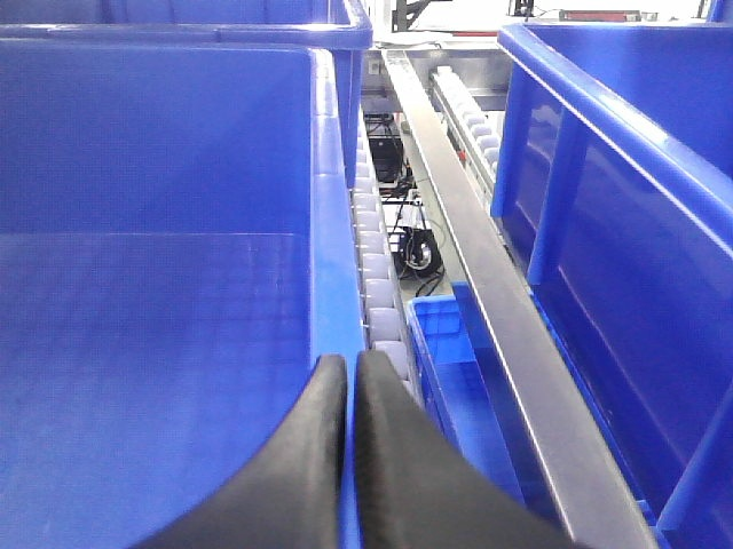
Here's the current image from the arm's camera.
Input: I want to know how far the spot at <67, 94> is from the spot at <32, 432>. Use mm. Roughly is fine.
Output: 228mm
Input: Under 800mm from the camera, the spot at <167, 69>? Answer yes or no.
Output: yes
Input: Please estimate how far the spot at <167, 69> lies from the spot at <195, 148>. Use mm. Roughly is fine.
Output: 59mm
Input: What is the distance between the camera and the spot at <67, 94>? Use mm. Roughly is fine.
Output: 397mm
